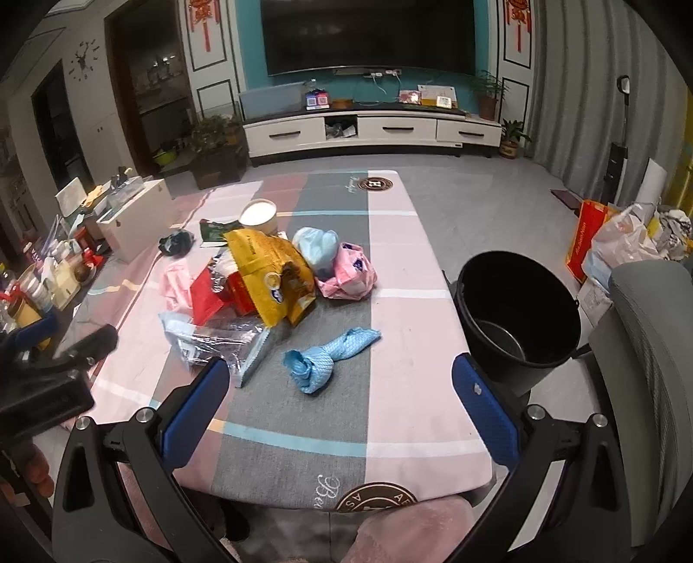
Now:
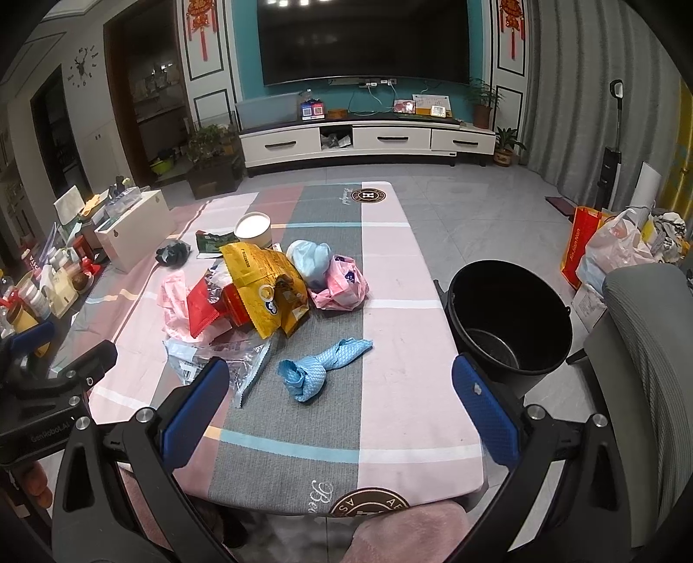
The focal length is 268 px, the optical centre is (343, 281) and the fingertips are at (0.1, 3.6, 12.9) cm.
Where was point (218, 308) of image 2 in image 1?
[223, 297]
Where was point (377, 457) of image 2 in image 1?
[384, 451]
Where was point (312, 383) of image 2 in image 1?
[318, 374]
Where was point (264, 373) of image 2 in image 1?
[269, 364]
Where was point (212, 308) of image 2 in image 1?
[216, 297]
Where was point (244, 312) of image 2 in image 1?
[249, 300]
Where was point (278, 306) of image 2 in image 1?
[284, 295]
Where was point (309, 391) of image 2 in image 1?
[316, 382]
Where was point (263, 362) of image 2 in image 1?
[268, 352]
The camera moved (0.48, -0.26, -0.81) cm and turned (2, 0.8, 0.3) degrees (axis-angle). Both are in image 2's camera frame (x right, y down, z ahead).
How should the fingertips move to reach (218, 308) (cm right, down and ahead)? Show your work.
Same point in image 1: (223, 297)
Lens distortion: small
With the camera's turn undone = (223, 297) rotated by (-2, -0.8, -0.3) degrees = (218, 307)
Shift in y = 307 - 308 = -1 px, too small to triangulate
Depth by eye ≈ 30.5 cm
Right of the camera ≈ -15.4 cm
Down from the camera ≈ 3.3 cm
Offset = (right, down, depth) - fingertips = (-15.4, 3.3, 30.5) - (0.1, 3.6, 12.9) = (-15.5, -0.3, 17.6) cm
Between the fingers? no
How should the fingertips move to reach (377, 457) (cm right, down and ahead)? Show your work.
Same point in image 1: (384, 451)
Lens distortion: too large to triangulate
Depth by eye ≈ 22.5 cm
Right of the camera ≈ 3.4 cm
Down from the camera ≈ 17.7 cm
Offset = (right, down, depth) - fingertips = (3.4, 17.7, 22.5) - (0.1, 3.6, 12.9) = (3.3, 14.1, 9.6) cm
Between the fingers? no
